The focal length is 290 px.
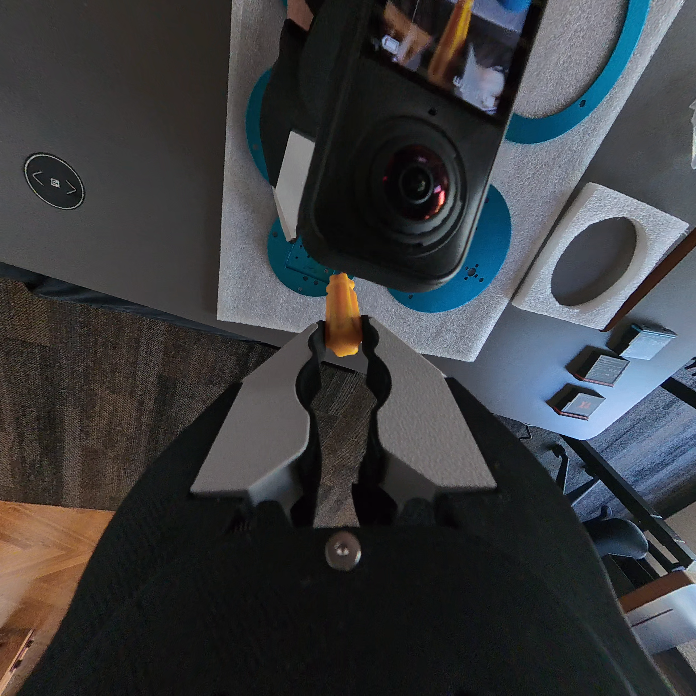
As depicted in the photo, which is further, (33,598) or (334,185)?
(33,598)

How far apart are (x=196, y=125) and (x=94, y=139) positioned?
68 millimetres

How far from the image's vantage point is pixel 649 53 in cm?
20.7

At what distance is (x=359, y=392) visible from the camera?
4.196ft

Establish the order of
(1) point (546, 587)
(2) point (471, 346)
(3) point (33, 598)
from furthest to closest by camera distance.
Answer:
(3) point (33, 598), (2) point (471, 346), (1) point (546, 587)

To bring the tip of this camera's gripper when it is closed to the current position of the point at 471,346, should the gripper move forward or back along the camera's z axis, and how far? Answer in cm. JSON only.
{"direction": "forward", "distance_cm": 17.3}

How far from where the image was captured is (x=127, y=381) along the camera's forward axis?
3.650 ft

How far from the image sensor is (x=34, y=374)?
1054mm

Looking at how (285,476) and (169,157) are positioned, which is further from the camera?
(169,157)

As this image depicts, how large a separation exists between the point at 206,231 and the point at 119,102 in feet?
0.283

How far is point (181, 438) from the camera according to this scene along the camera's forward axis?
7.5 centimetres

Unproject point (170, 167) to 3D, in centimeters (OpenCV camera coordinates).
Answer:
(-12.7, -12.9, 20.9)

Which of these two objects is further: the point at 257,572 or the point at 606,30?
the point at 606,30

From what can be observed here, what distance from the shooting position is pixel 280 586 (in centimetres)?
4.6

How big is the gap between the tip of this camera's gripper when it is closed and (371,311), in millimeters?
140

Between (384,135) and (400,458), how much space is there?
0.072 meters

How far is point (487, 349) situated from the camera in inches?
13.29

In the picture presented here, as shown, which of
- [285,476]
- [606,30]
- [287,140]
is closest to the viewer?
[285,476]

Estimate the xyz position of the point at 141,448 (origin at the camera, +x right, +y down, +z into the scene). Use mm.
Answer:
(-924, 449, 1307)

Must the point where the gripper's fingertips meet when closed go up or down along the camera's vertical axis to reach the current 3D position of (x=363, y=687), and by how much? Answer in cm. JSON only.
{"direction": "down", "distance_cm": 5.6}

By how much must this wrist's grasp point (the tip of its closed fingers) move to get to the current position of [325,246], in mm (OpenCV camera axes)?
(-4, -10, -86)

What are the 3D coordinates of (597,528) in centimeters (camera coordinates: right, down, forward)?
(115.4, 83.6, 135.1)

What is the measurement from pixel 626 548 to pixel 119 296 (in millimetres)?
2050

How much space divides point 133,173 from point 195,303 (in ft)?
0.337

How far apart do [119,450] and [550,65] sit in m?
1.722

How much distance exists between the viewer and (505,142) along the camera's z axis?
0.225m

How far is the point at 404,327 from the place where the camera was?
30.4 centimetres
